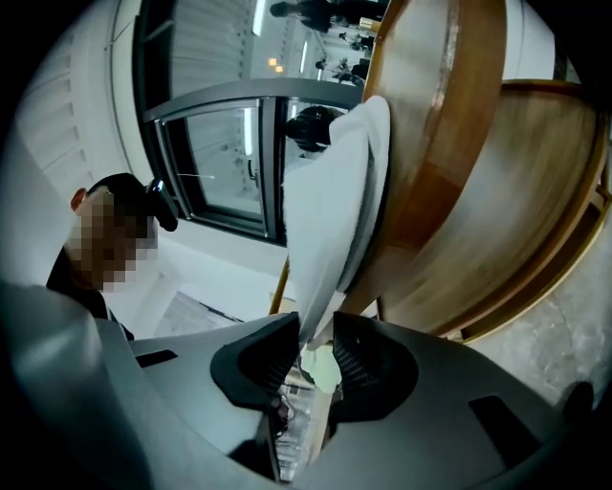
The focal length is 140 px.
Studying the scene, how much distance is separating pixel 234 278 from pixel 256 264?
316mm

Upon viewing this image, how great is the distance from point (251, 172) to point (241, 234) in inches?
19.34

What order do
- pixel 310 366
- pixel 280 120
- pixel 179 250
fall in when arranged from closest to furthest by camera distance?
pixel 280 120
pixel 310 366
pixel 179 250

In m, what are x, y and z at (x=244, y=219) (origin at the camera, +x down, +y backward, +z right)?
(-0.188, -1.087, -0.539)

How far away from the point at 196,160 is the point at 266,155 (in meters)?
0.74

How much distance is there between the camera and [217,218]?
3.464ft

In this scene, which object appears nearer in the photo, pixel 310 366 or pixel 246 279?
pixel 310 366

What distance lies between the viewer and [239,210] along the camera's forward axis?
115.1 cm

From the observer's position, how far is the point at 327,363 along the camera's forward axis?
0.63 m

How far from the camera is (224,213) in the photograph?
3.608 feet

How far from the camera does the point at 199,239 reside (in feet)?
3.13

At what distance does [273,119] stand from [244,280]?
1.05 meters

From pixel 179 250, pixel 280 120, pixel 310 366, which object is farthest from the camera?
pixel 179 250

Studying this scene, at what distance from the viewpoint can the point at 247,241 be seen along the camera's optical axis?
1017 mm

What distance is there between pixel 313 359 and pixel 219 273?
0.95 m

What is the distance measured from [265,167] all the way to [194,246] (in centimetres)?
79.9

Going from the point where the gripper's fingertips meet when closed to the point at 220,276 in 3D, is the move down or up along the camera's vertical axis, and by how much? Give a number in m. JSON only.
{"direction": "down", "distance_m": 0.231}

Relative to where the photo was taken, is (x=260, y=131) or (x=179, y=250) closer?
(x=260, y=131)

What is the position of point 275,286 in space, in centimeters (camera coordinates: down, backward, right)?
(31.3, -99.4, -25.6)

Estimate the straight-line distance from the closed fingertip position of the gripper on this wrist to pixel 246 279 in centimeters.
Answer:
105.7

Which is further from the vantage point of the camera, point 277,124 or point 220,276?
point 220,276

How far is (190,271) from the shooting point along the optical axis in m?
1.28

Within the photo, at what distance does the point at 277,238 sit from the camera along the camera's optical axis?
1071mm

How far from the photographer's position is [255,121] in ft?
1.66

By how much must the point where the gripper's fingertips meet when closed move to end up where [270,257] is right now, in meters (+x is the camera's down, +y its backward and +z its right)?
(0.049, -0.852, -0.275)

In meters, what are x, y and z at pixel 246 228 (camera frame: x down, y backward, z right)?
(-0.112, -1.032, -0.494)
